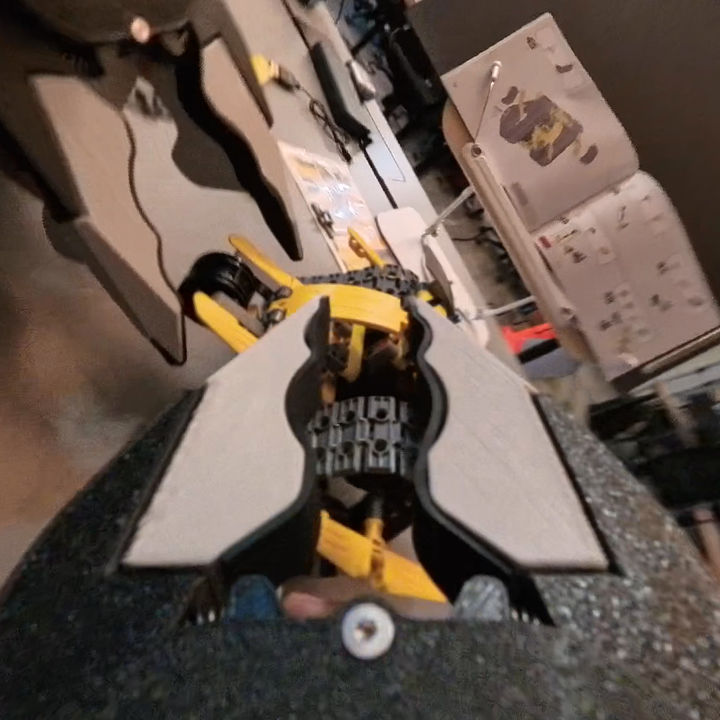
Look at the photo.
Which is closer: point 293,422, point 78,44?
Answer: Point 293,422.
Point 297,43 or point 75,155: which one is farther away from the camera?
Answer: Point 297,43.
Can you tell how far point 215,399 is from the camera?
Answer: About 3.7 in.
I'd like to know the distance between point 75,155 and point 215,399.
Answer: About 4.2 in.
